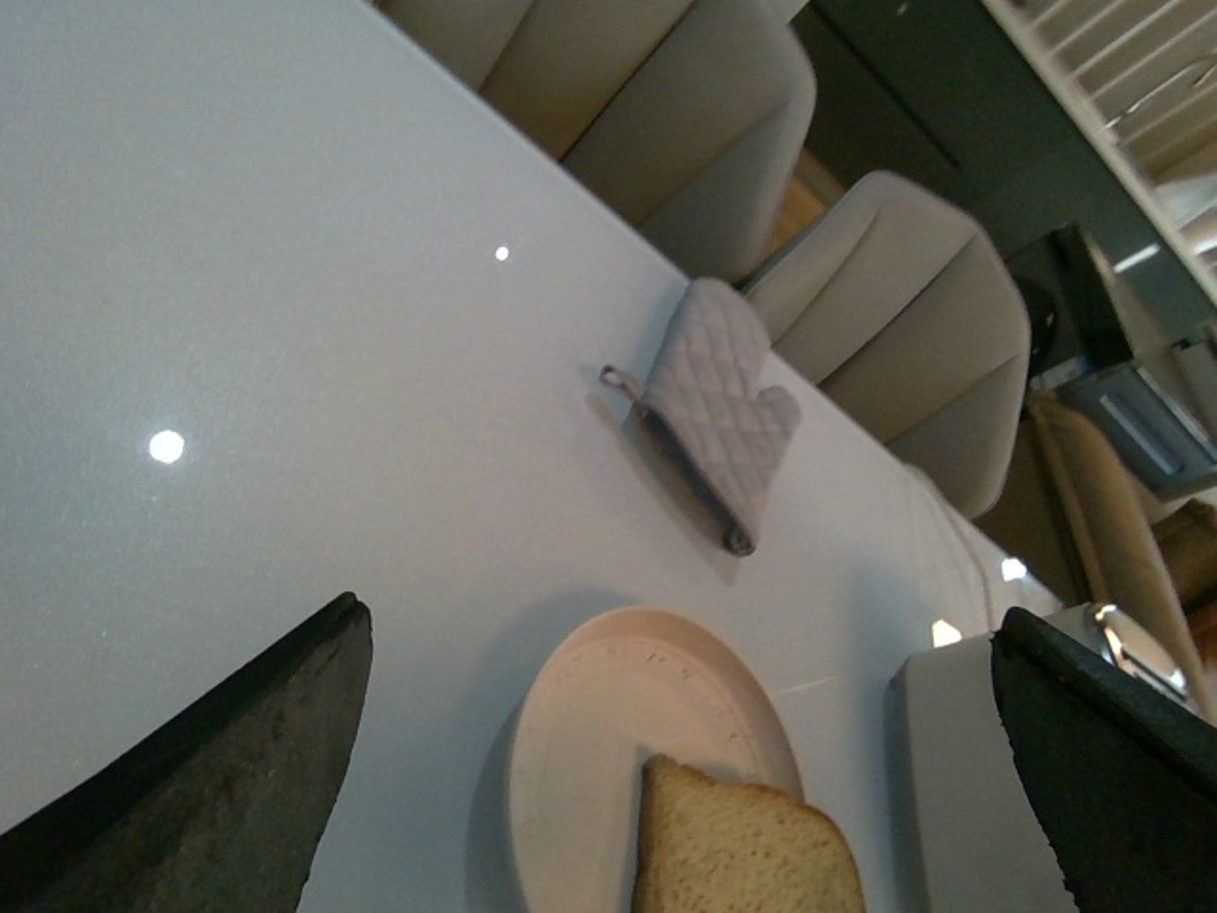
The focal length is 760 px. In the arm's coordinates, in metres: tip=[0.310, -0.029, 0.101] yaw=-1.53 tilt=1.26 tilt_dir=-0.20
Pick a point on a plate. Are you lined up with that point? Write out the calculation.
Plate: pixel (609, 723)
Where the gripper would land if it went straight down: (156, 880)
Gap right in the picture ≈ 0.201 m
Gap up in the picture ≈ 0.099 m
Picture right, in the arm's axes = (cos(yaw), sin(yaw)) = (cos(-1.53), sin(-1.53)) = (0.041, -0.999)
Picture up, in the arm's axes = (-sin(yaw), cos(yaw)) = (0.999, 0.041)
Move = gap right × picture right + gap up × picture up = 0.201 × (0.041, -0.999) + 0.099 × (0.999, 0.041) = (0.107, -0.197) m
Goal = tip + move = (0.310, -0.029) + (0.107, -0.197) = (0.417, -0.226) m
Length of the move = √(0.107² + (-0.197)²) = 0.224 m
Lined up (within 0.02 m)? 0.224 ≥ 0.02, so no
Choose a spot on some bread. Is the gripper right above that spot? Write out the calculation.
Bread: pixel (742, 845)
Where the gripper would land if it went straight down: (156, 880)
Gap right in the picture ≈ 0.272 m
Gap up in the picture ≈ 0.042 m
Picture right, in the arm's axes = (cos(yaw), sin(yaw)) = (cos(-1.53), sin(-1.53)) = (0.041, -0.999)
Picture up, in the arm's axes = (-sin(yaw), cos(yaw)) = (0.999, 0.041)
Move = gap right × picture right + gap up × picture up = 0.272 × (0.041, -0.999) + 0.042 × (0.999, 0.041) = (0.053, -0.270) m
Goal = tip + move = (0.310, -0.029) + (0.053, -0.270) = (0.363, -0.299) m
Length of the move = √(0.053² + (-0.270)²) = 0.275 m
Lined up (within 0.02 m)? 0.275 ≥ 0.02, so no
